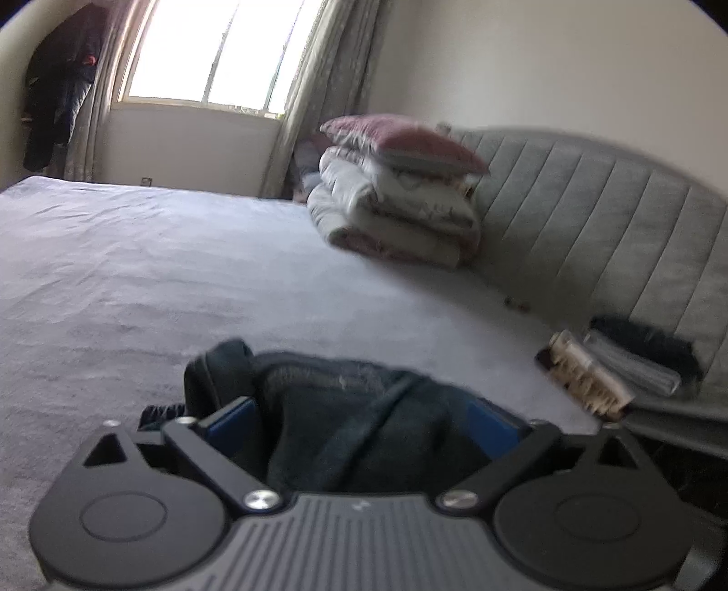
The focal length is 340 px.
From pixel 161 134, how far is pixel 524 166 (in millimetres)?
2204

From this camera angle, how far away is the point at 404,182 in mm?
915

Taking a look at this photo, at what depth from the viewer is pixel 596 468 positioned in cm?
6.0

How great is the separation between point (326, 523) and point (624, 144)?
4.039 ft

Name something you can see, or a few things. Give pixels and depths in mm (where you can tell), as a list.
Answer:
- headboard (592,205): 808 mm
- bed (182,273): 564 mm
- stacked bedding (401,200): 914 mm
- dark garment (355,428)

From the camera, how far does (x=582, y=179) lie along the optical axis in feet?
2.766

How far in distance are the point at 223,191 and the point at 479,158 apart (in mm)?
1881

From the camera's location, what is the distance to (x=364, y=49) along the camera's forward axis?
1.881 m

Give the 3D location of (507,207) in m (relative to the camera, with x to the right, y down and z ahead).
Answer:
(0.532, -0.401, 1.098)

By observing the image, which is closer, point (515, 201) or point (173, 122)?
point (515, 201)

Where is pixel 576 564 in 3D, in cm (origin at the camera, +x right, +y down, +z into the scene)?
(3.6, 4.1, 3.6)

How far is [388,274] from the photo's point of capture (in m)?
0.890

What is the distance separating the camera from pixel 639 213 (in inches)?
26.42

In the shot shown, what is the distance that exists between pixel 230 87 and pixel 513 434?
8.740 feet

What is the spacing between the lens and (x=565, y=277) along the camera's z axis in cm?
86.2

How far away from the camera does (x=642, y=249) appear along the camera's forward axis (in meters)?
0.659

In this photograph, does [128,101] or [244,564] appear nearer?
[244,564]

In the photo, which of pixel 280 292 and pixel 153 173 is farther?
pixel 153 173
